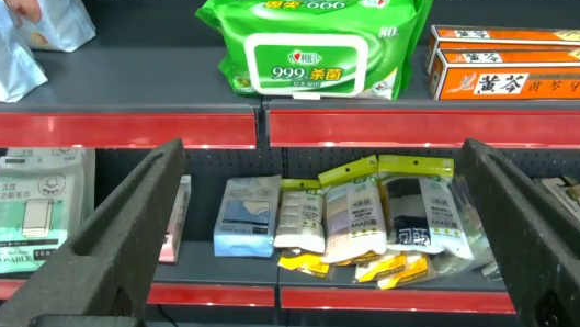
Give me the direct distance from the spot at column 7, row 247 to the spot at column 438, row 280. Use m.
That's roughly 0.827 m.
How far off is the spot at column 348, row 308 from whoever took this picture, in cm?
About 70.5 cm from the camera.
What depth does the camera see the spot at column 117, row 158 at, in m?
About 0.839 m.
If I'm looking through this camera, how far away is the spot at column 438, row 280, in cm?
The spot at column 438, row 280 sits about 68.9 cm away.
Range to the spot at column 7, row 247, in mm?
Maybe 706 mm.
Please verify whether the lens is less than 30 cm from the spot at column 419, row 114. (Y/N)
N.
